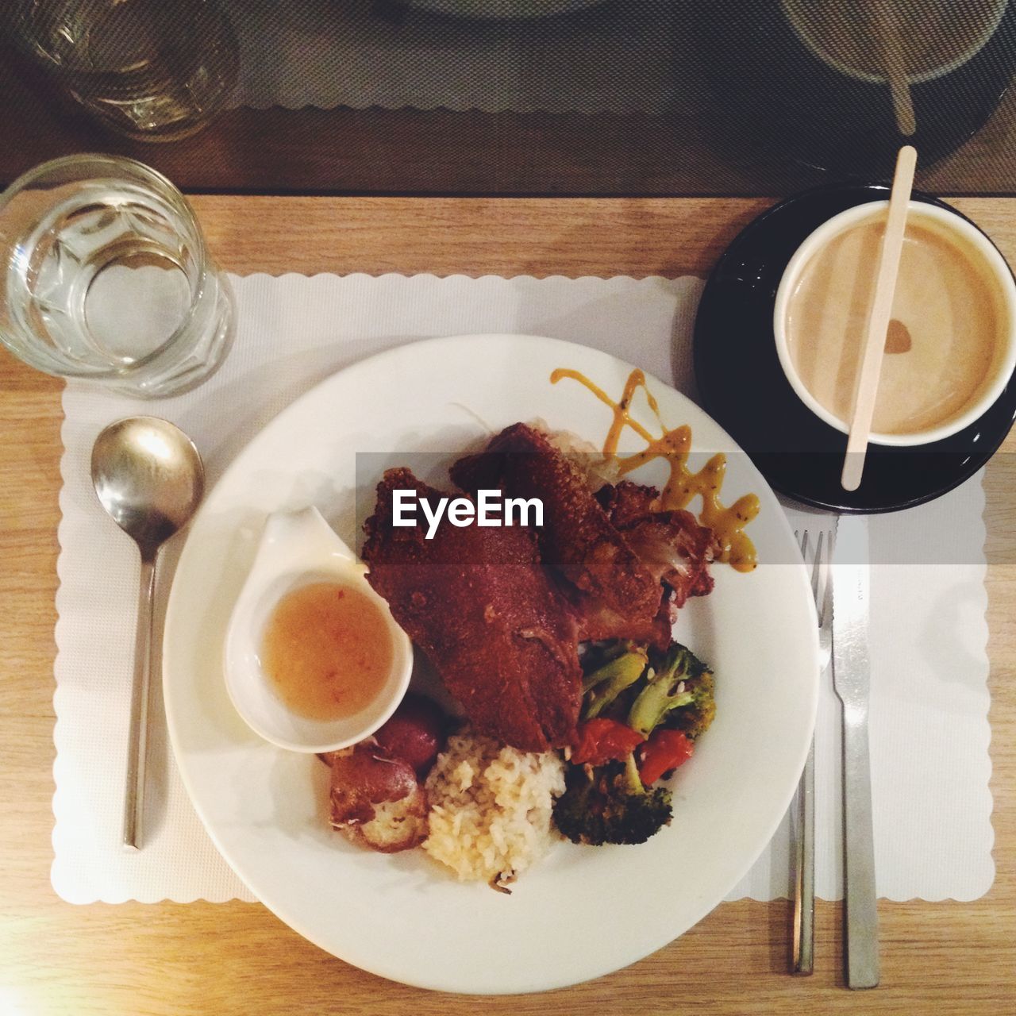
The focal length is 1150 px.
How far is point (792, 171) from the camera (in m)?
0.512
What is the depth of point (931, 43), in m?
0.492
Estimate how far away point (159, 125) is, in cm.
50.4
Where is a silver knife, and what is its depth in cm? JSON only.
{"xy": [856, 749], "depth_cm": 49.4}
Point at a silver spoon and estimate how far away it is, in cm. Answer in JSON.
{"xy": [149, 517], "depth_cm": 47.9}
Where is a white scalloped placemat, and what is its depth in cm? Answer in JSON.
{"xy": [613, 324], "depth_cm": 50.4}
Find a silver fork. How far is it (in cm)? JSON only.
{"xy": [806, 773], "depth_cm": 48.9}
